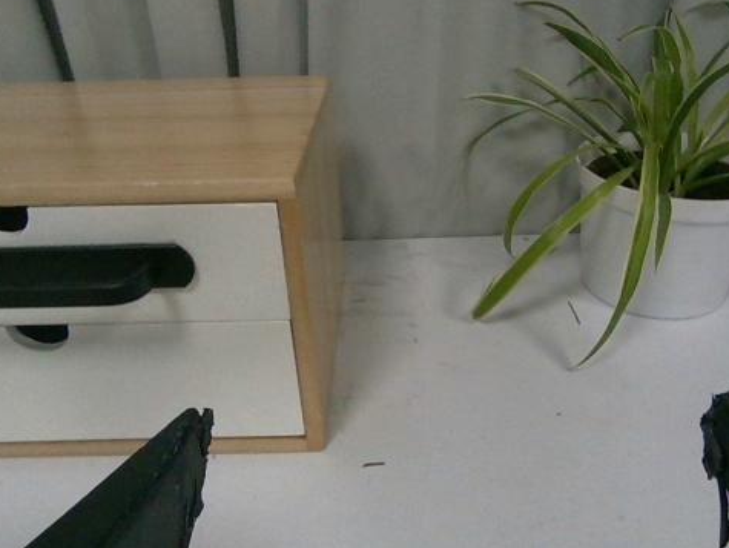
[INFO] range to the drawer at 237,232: 13.6 in.
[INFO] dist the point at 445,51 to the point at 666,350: 13.7 in.
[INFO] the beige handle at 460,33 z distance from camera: Beige handle not found.
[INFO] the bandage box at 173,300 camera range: Not in view.
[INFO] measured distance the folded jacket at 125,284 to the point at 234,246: Folded jacket not found.
